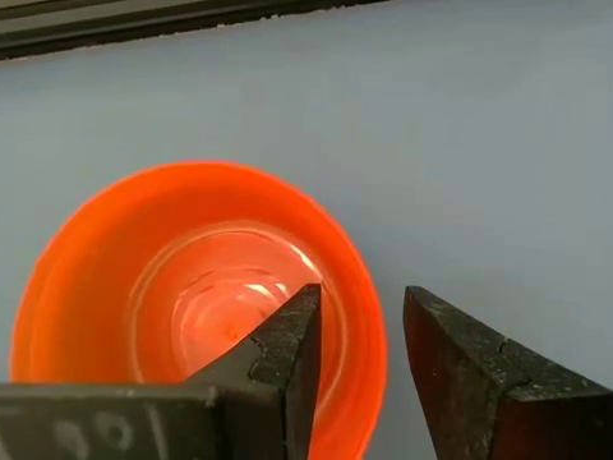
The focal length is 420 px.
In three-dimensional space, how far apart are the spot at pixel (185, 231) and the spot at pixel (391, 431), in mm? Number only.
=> 116
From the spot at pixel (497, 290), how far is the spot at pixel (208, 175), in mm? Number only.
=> 125
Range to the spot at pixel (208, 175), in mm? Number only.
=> 141
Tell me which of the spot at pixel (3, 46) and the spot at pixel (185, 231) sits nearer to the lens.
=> spot at pixel (185, 231)
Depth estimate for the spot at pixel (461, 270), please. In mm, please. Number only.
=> 175
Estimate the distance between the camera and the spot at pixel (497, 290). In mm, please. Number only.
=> 171
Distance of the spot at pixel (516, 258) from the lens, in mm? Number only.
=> 172
